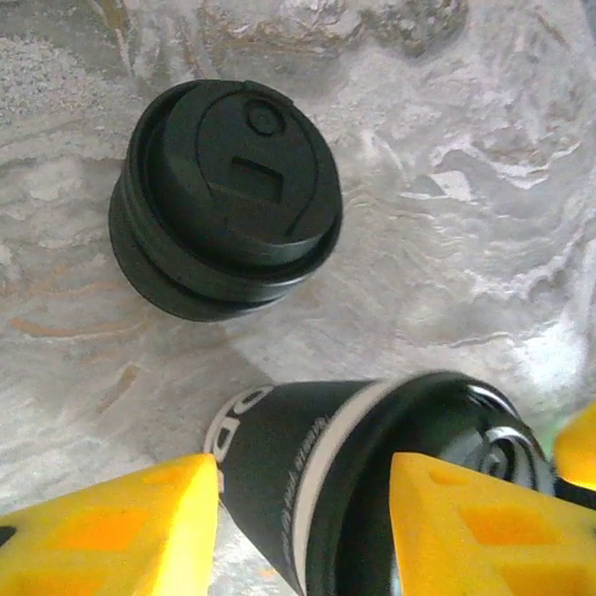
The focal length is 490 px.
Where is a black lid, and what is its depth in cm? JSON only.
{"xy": [229, 193], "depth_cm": 17.0}
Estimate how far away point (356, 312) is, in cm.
27.2
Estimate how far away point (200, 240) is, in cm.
16.6
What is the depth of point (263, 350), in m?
0.243
